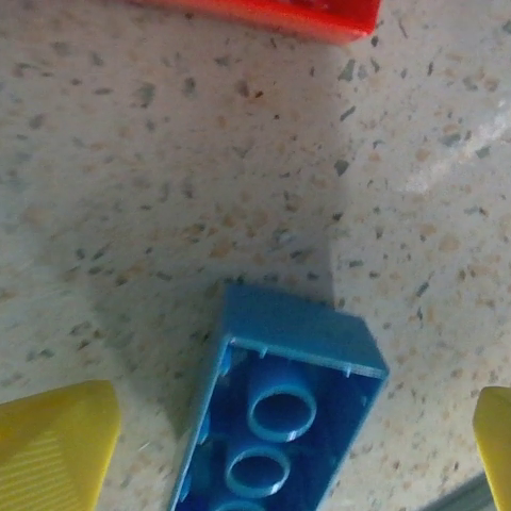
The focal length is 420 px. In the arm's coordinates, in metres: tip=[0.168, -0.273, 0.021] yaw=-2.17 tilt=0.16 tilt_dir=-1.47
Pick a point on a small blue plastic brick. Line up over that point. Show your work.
Small blue plastic brick: at (295, 375)
Going straight down, the gripper lands at: (295, 407)
Offset right in the picture ≈ -0.001 m
Offset up in the picture ≈ 0.016 m
Picture right, in the arm's axes = (cos(yaw), sin(yaw)) = (cos(-2.17), sin(-2.17)) = (-0.564, -0.826)
Picture up, in the arm's axes = (-sin(yaw), cos(yaw)) = (0.826, -0.564)
Move = offset right · picture right + offset up · picture up = -0.001 · (-0.564, -0.826) + 0.016 · (0.826, -0.564) = (0.014, -0.008) m
New position = tip + move = (0.168, -0.273) + (0.014, -0.008) = (0.182, -0.281) m
Length of the move = √(0.014² + (-0.008)²) = 0.016 m
Lined up to begin with (within 0.02 m)? 0.016 < 0.02, so yes
